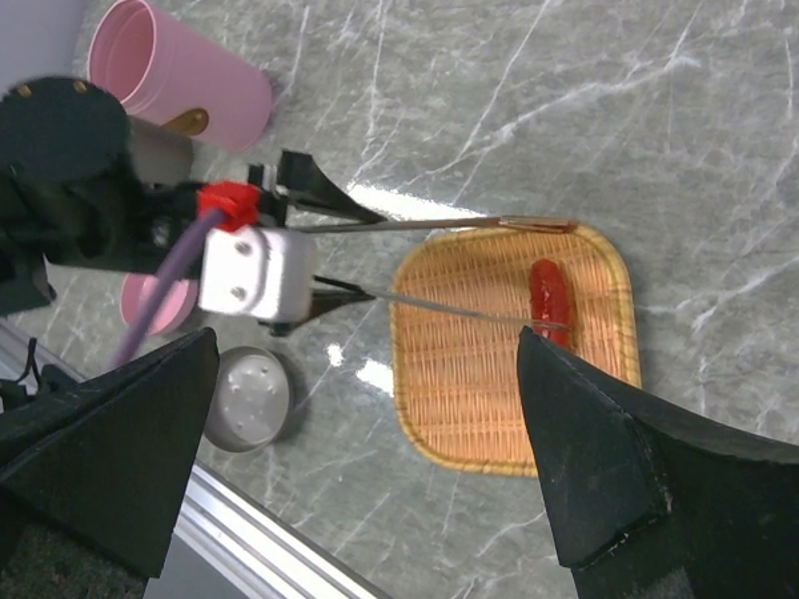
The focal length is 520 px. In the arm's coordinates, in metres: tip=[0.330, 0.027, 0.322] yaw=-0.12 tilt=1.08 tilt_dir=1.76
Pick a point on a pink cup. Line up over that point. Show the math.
Pink cup: pixel (173, 79)
Going straight down, the gripper lands at: (573, 340)
Offset right in the image ≈ -0.325 m
Offset up in the image ≈ 0.244 m
Image right, in the arm's axes = (cos(yaw), sin(yaw)) = (cos(-0.12), sin(-0.12)) = (0.993, -0.120)
Image up, in the arm's axes = (-sin(yaw), cos(yaw)) = (0.120, 0.993)
Move = offset right × image right + offset up × image up = -0.325 × (0.993, -0.120) + 0.244 × (0.120, 0.993) = (-0.293, 0.281) m
Target = tip + move = (0.330, 0.027) + (-0.293, 0.281) = (0.037, 0.308) m
Distance to move = √((-0.293)² + 0.281²) = 0.406 m
Lined up to begin with (within 0.02 m)? 0.406 ≥ 0.02, so no
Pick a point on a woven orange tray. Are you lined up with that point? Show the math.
Woven orange tray: pixel (457, 399)
Going straight down, the gripper lands at: (573, 340)
Offset right in the image ≈ -0.094 m
Offset up in the image ≈ -0.052 m
Image right, in the arm's axes = (cos(yaw), sin(yaw)) = (cos(-0.12), sin(-0.12)) = (0.993, -0.120)
Image up, in the arm's axes = (-sin(yaw), cos(yaw)) = (0.120, 0.993)
Move = offset right × image right + offset up × image up = -0.094 × (0.993, -0.120) + (-0.052) × (0.120, 0.993) = (-0.100, -0.040) m
Target = tip + move = (0.330, 0.027) + (-0.100, -0.040) = (0.230, -0.013) m
Distance to move = √((-0.100)² + (-0.040)²) = 0.108 m
Lined up (within 0.02 m)? 0.108 ≥ 0.02, so no
